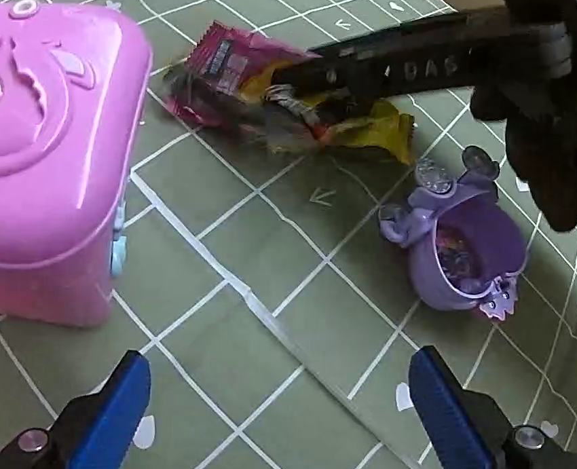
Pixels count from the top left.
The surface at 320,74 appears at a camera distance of 18.5 centimetres.
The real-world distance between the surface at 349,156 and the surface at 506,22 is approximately 12.0 centimetres.
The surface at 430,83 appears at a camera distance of 14.3 centimetres.
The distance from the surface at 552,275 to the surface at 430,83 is 18.8 centimetres.
